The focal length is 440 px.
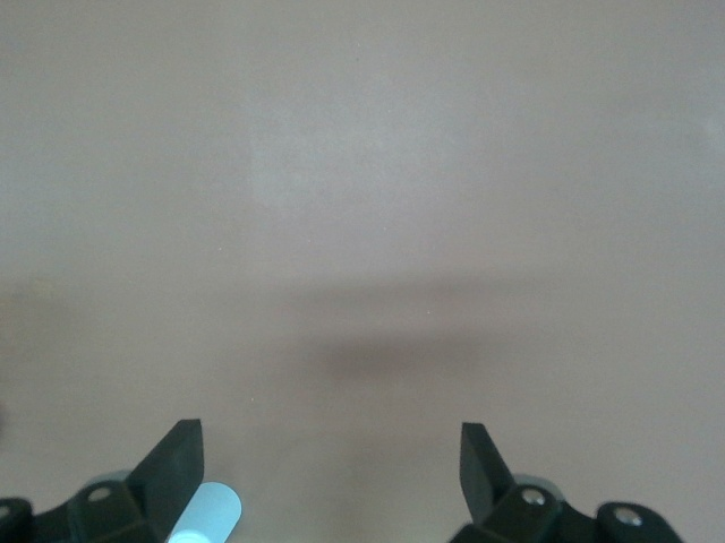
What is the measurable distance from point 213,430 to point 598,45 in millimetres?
674

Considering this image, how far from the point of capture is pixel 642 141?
519 millimetres

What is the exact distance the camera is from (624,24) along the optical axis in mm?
500

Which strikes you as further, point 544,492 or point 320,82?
point 320,82

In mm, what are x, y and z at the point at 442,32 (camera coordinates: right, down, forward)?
(89, -280, 505)

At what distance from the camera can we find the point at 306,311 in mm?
555

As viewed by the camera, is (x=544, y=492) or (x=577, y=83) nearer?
(x=544, y=492)

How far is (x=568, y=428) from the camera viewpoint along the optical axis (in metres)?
0.57

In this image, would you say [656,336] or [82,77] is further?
[656,336]

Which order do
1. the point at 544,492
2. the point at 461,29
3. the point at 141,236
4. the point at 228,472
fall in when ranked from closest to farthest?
the point at 544,492
the point at 461,29
the point at 141,236
the point at 228,472

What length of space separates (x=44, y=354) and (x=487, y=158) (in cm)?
61.8

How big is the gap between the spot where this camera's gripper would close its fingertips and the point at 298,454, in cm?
46.5

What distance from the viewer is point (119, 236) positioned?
54.4cm

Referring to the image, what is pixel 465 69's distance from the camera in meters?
0.51

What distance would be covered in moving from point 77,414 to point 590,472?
69.0 cm

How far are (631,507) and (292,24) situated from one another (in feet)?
1.81

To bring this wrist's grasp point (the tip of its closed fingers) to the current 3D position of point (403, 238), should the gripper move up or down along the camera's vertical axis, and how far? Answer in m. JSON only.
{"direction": "up", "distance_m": 0.103}

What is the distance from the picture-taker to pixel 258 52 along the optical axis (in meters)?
0.51

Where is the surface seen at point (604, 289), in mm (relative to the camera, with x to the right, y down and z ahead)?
(299, 20, 545)

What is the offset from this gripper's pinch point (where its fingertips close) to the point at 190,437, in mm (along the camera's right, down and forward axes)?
(-45, -7, -25)

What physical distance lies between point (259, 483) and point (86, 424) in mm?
245

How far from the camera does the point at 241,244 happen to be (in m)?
0.54

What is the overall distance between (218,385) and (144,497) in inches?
19.12

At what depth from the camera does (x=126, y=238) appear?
54.4 cm

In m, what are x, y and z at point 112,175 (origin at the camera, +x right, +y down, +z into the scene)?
(-0.310, -0.120, 0.533)

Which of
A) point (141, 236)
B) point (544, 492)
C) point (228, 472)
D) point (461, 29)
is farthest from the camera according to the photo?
point (228, 472)

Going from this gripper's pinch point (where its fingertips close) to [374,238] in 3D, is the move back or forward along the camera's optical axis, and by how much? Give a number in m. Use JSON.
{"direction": "forward", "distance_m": 0.377}
